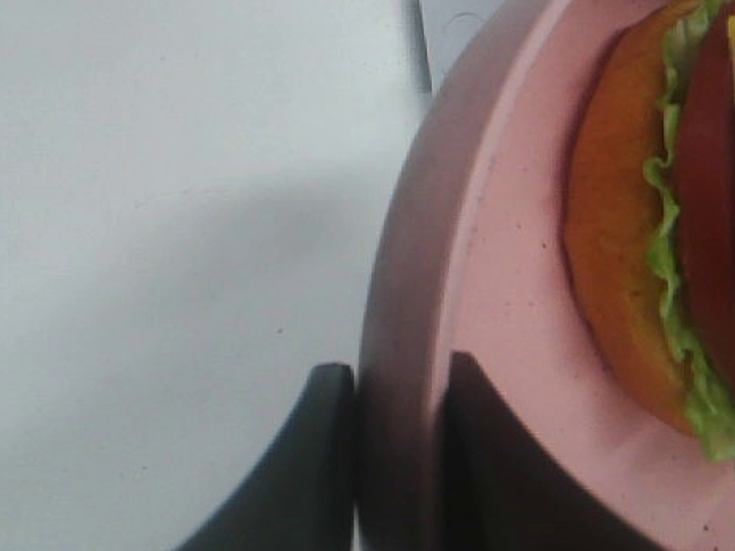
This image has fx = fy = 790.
Prompt: what is the distance from camera to the surface at <607, 118> minus the distance to the surface at <527, 453>
No need to be exact. Spell it out.
Response: seven centimetres

Prompt: What's the depth to the surface at <640, 331>? No need to be exact. Spell it out.
Response: fifteen centimetres

Prompt: Guess how far the surface at <316, 23> is from the lens. No need to be exact. Spell it out.
Response: thirty-nine centimetres

Prompt: Compute the depth of the surface at <151, 300> in camera coordinates. No need to be exact. Spell it out.
Response: thirty-four centimetres

Prompt: Of the surface at <437, 332> and the surface at <199, 510>, which lies nearer to the camera?
Response: the surface at <437, 332>

Prompt: Estimate the real-world distance between the surface at <316, 23> and the surface at <640, 331>. No need to be exact. Spell it out.
Response: twenty-eight centimetres

